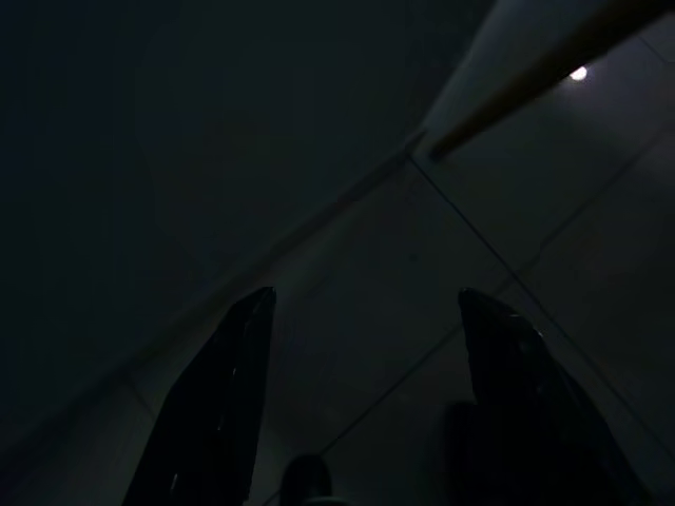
Tell me by how much the surface at <400, 348> is farther from the camera than the surface at <524, 353>. Tell me briefly. 58.9 centimeters behind.
What's the as-the-crow-flies distance from the surface at <400, 348> to the surface at <466, 293>? Answer in a sentence. It's about 58.1 centimeters.
how far away is the surface at <470, 222> from the camera in this shot
Answer in a sentence. I'd estimate 69.8 centimeters.
What's the range from the camera to the surface at <524, 283>? Answer in a sentence. I'd estimate 68.5 centimeters.
Quick check: how far is the surface at <470, 222> from the surface at <655, 158>? Answer in a sentence. I'd say 43.8 centimeters.
From where this photo was taken, how far away is the surface at <476, 208>? Tell me briefly. Roughly 70.6 centimeters.
Does the gap between the lens and the surface at <655, 158> exceed 50 centimeters? Yes
